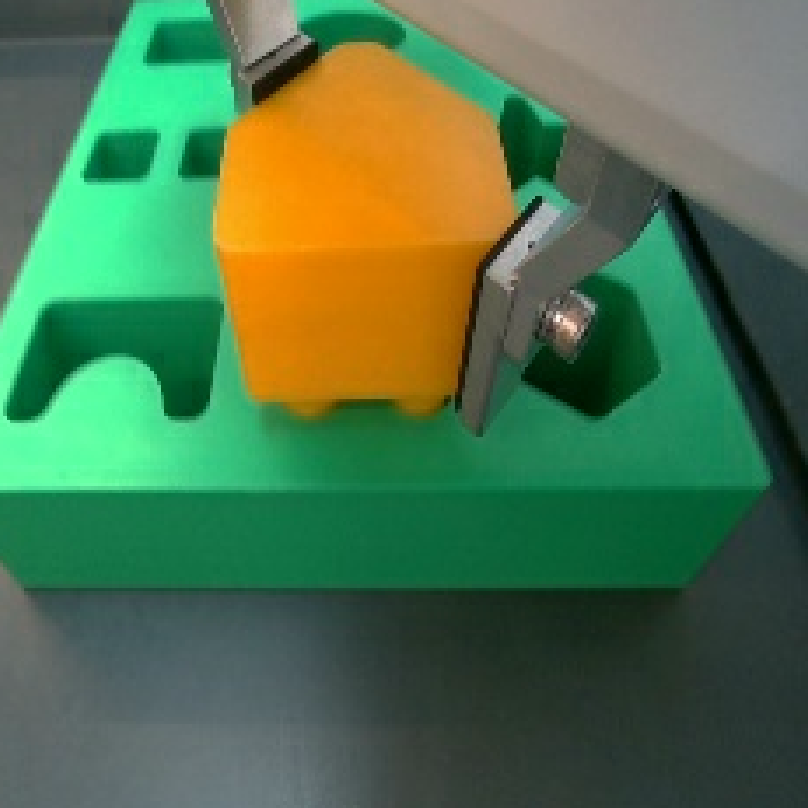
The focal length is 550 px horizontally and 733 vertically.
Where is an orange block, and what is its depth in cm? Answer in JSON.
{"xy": [358, 204], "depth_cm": 11.9}
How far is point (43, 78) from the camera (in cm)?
34.7
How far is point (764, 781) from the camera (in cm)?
15.4
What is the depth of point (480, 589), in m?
0.183
